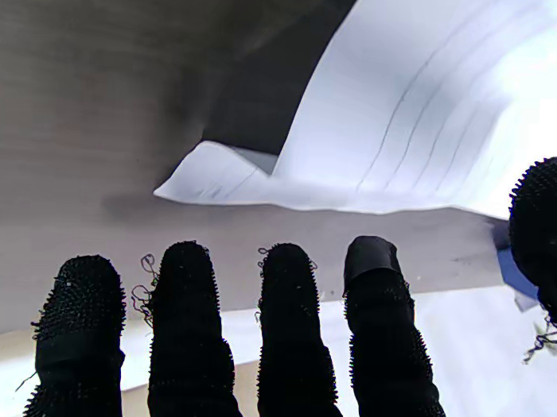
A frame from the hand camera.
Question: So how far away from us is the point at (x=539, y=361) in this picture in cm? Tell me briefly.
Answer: The point at (x=539, y=361) sits about 71.5 centimetres away.

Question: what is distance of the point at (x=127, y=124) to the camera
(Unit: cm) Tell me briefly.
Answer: Roughly 10.0 centimetres from the viewpoint.

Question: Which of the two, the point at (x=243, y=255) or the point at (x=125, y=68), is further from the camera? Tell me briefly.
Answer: The point at (x=243, y=255) is the farther one.

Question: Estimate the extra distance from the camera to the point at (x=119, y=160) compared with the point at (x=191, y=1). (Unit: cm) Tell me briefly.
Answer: It's 4.7 centimetres farther away.

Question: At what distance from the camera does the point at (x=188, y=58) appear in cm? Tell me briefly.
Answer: 8.1 centimetres, roughly.

